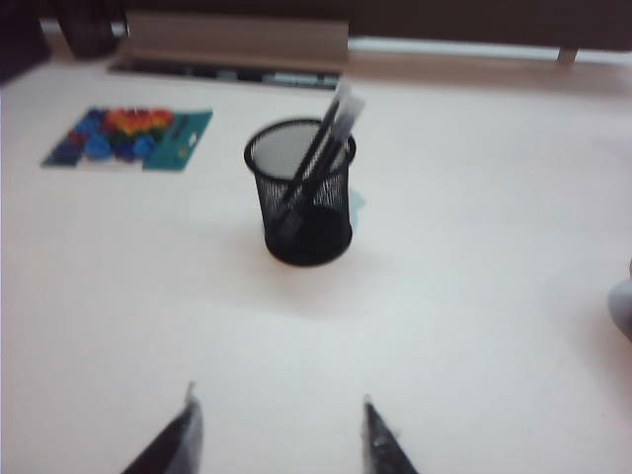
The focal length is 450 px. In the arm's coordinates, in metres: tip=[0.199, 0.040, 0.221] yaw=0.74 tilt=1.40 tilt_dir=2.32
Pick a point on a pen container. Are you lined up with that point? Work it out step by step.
Pen container: at (301, 197)
Going straight down, the gripper lands: below the picture
Gap right in the picture ≈ -0.020 m
Gap up in the picture ≈ 0.233 m
Picture right, in the arm's axes = (cos(yaw), sin(yaw)) = (cos(0.74), sin(0.74)) = (0.738, 0.674)
Picture up, in the arm's axes = (-sin(yaw), cos(yaw)) = (-0.674, 0.738)
Move = gap right * picture right + gap up * picture up = -0.020 * (0.738, 0.674) + 0.233 * (-0.674, 0.738) = (-0.172, 0.158) m
Goal = tip + move = (0.199, 0.040) + (-0.172, 0.158) = (0.027, 0.198) m
Length of the move = sqrt((-0.172)^2 + 0.158^2) = 0.234 m
Lined up (within 0.02 m)? 0.234 >= 0.02, so no
